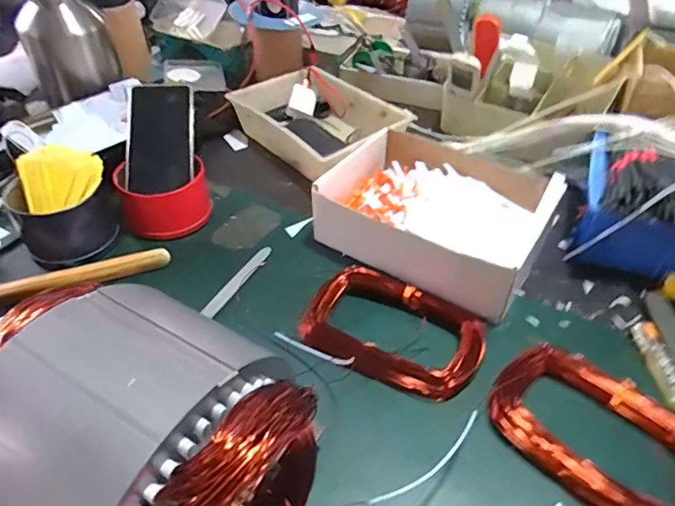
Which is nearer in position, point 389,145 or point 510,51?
point 389,145

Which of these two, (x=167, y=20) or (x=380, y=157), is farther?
(x=167, y=20)

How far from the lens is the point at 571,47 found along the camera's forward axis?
0.67 metres

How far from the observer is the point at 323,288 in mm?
518

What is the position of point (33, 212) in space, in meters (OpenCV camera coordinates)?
(-0.319, -0.043, 0.523)

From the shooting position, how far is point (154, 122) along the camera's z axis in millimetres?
619

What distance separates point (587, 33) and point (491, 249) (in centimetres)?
44.4

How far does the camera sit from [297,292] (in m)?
0.55

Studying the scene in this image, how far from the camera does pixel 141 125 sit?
0.62 metres

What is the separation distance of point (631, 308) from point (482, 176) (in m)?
0.23

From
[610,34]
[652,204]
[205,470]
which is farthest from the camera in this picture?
[610,34]

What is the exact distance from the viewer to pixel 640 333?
1.580ft

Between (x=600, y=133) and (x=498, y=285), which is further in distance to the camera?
(x=600, y=133)

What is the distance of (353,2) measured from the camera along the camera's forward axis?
123.3cm

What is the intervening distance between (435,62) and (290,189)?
0.39 meters

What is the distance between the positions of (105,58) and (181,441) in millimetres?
723

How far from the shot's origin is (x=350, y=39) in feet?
3.19

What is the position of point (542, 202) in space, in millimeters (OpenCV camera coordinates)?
(238, -59, 558)

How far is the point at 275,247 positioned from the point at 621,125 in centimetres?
45.8

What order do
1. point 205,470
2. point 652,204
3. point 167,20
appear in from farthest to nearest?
point 167,20 > point 652,204 > point 205,470

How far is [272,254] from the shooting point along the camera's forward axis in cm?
58.6

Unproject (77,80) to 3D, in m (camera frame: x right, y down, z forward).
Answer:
(-0.403, -0.268, 0.772)

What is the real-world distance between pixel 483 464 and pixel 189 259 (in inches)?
15.11
